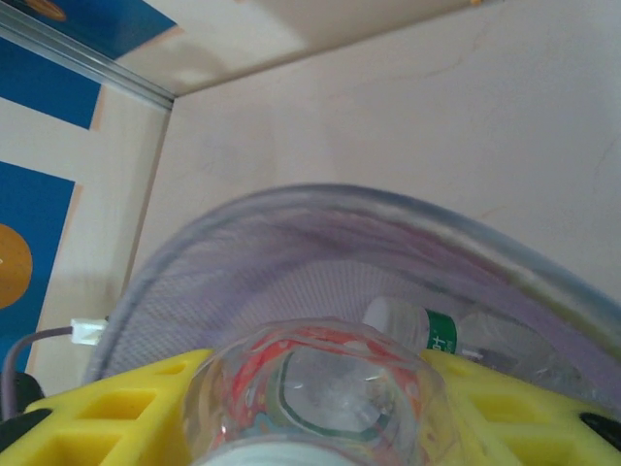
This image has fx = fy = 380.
### Point (424, 92) further away than point (184, 318)? Yes or no?
Yes

### Of point (394, 51) and point (219, 319), which has the smaller depth?
In the comparison between point (394, 51) and point (219, 319), the closer to the camera is point (219, 319).

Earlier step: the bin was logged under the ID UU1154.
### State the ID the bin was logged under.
UU1154

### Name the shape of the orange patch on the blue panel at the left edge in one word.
Round

### Guess how far the point near (427, 330) is from the lens. Give it in cm.
Looking through the camera, the point near (427, 330) is about 23.4 cm away.

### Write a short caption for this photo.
Yellow gripper holding clear plastic over a mesh bin

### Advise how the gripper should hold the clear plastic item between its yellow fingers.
Grip it gently but firmly so the thin plastic doesn't get crushed or slip.

